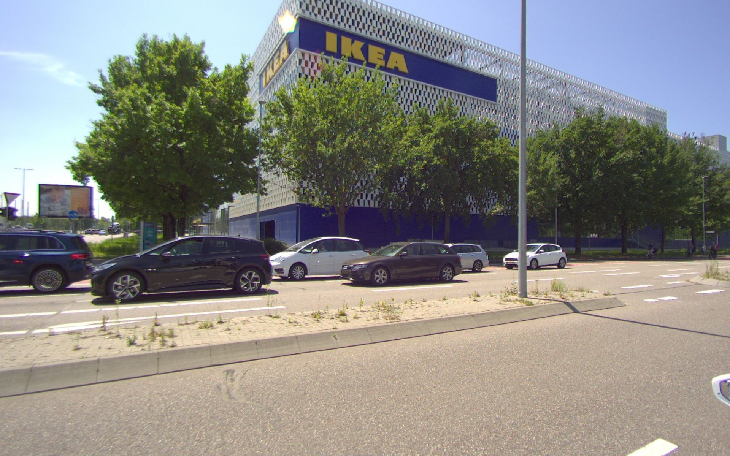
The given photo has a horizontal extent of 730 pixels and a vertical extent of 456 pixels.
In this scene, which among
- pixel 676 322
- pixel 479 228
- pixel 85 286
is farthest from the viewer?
pixel 479 228

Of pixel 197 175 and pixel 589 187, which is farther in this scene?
pixel 589 187

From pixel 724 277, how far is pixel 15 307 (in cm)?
1879

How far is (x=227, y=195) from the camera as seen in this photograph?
25166 mm

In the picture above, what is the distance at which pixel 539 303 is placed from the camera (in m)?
7.00

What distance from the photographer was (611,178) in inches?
1503

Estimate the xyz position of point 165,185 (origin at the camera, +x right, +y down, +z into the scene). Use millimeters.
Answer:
(-14665, -3153, 27213)

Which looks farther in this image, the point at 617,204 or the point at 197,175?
the point at 617,204

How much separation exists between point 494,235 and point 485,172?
30312 mm

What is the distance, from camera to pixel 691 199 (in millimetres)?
50372

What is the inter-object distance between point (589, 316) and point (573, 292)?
5.39ft

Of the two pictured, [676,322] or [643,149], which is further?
[643,149]

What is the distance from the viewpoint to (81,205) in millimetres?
33298

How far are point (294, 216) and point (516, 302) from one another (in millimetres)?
35847

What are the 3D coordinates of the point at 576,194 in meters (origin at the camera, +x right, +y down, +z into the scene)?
(21.83, -3.65, 39.13)

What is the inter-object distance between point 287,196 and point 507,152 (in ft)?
79.2

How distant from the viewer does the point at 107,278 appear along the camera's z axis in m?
8.39

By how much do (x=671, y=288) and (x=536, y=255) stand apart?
35.4ft

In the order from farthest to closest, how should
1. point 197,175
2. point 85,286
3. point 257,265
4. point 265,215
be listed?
point 265,215 → point 197,175 → point 85,286 → point 257,265

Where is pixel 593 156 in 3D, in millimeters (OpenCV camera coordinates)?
(24464, -7699, 40569)

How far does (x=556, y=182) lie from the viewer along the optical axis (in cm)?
3693

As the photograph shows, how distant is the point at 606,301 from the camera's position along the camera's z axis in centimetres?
793

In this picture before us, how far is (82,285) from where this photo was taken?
1127 cm
